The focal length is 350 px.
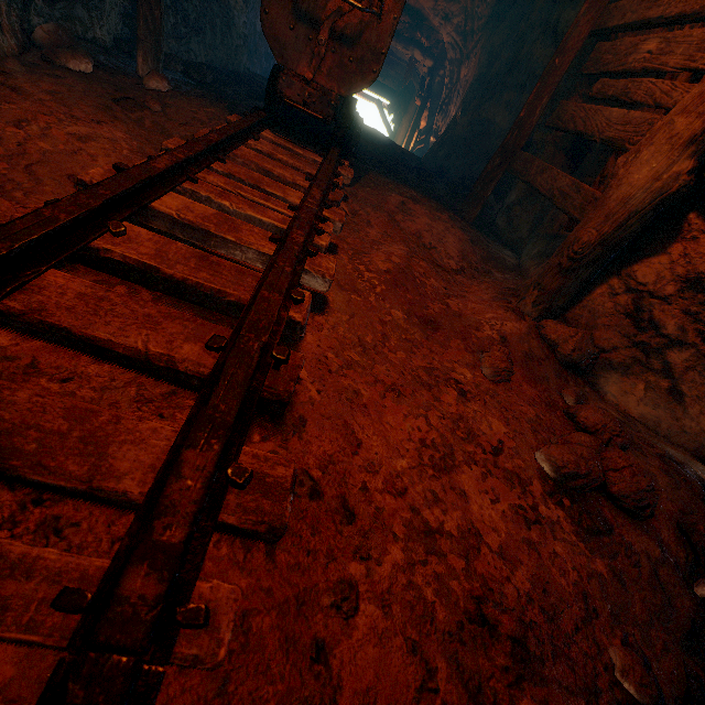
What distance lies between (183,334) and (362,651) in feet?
3.13

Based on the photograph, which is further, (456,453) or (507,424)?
(507,424)

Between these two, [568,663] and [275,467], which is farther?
[568,663]

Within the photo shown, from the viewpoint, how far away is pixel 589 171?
12.4 feet

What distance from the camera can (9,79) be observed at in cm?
240

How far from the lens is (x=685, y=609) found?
133 cm

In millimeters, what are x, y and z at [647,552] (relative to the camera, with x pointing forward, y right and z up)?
(1420, 1187, -805)

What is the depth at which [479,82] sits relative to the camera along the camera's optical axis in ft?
24.1

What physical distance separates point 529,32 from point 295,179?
643cm

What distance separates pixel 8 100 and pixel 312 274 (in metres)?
2.18

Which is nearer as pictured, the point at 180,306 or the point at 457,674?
the point at 457,674

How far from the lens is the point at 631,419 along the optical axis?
7.64 ft

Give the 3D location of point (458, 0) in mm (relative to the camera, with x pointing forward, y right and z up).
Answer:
(8828, 2662, 8814)

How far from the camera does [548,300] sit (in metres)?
2.50

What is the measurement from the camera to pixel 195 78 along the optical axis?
521cm

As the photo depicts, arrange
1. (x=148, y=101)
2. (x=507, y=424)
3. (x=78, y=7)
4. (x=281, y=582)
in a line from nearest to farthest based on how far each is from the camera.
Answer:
1. (x=281, y=582)
2. (x=507, y=424)
3. (x=148, y=101)
4. (x=78, y=7)

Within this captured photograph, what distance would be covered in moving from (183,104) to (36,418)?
3.89m

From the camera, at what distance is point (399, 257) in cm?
284

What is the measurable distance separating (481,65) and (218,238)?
8716 millimetres

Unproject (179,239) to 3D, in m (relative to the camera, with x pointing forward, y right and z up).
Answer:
(1.82, -0.90, 0.58)

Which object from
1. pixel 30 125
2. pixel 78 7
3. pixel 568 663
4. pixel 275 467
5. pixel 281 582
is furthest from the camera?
pixel 78 7

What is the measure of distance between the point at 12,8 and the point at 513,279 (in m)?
5.01

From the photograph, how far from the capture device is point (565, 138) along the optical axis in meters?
4.39
